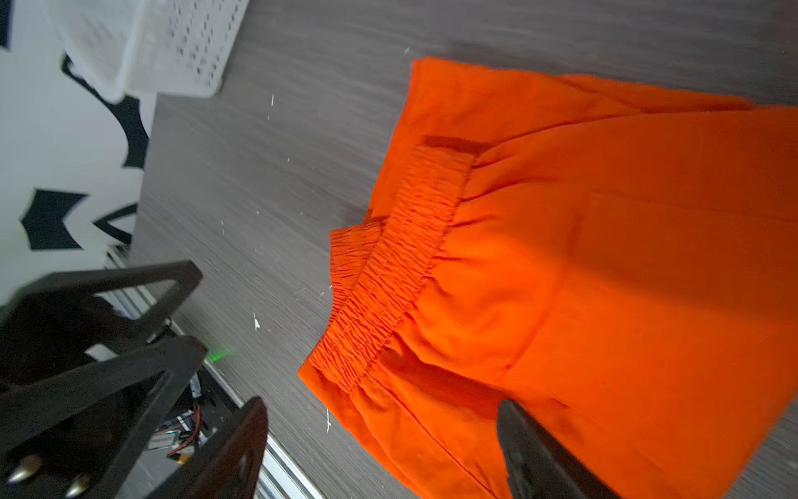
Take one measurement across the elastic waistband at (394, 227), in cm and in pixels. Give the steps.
Actual size ~ 19.8 cm
Endpoints: (325, 376), (433, 146)
Apparent size = sqrt((433 - 325)**2 + (376 - 146)**2) = 254 px
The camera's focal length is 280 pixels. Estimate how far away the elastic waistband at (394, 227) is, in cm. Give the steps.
Depth = focal length * actual size / apparent size = 280 * 19.8 / 254 = 21.8 cm
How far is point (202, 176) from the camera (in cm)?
37.7
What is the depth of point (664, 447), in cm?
15.3
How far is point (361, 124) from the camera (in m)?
0.262
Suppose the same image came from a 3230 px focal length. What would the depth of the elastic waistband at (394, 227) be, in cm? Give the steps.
Depth = focal length * actual size / apparent size = 3230 * 19.8 / 254 = 251.8 cm
